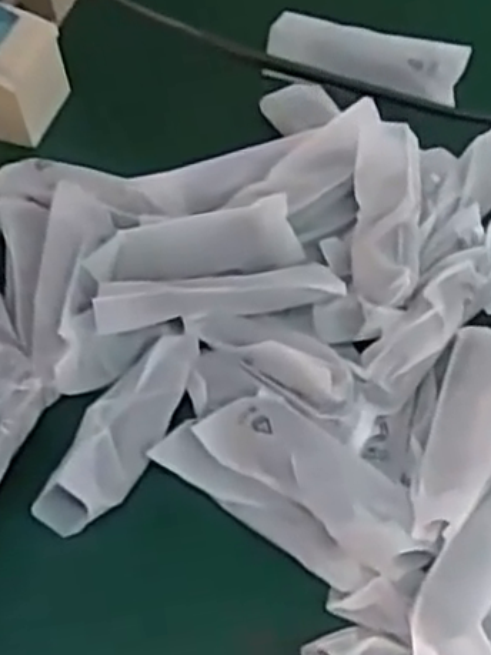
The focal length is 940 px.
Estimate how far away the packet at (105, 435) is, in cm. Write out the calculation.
Opposite edges: (176, 334), (60, 536)
Real size ≈ 14.2 cm
Apparent size = √((176 − 60)² + (536 − 334)²) = 233 px
Distance from the camera = focal length × real size ÷ apparent size = 940 × 14.2 ÷ 233 = 57.3 cm
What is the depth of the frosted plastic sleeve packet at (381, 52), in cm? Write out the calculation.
Opposite edges: (268, 37), (462, 76)
Real size ≈ 16.5 cm
Apparent size = √((462 − 268)² + (76 − 37)²) = 198 px
Distance from the camera = focal length × real size ÷ apparent size = 940 × 16.5 ÷ 198 = 78.3 cm
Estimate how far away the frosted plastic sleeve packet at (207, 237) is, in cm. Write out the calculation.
Opposite edges: (90, 272), (291, 226)
Real size ≈ 13.9 cm
Apparent size = √((291 − 90)² + (272 − 226)²) = 206 px
Distance from the camera = focal length × real size ÷ apparent size = 940 × 13.9 ÷ 206 = 63.4 cm
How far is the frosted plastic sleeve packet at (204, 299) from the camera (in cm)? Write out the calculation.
Opposite edges: (93, 310), (340, 278)
Real size ≈ 16.1 cm
Apparent size = √((340 − 93)² + (310 − 278)²) = 249 px
Distance from the camera = focal length × real size ÷ apparent size = 940 × 16.1 ÷ 249 = 60.8 cm
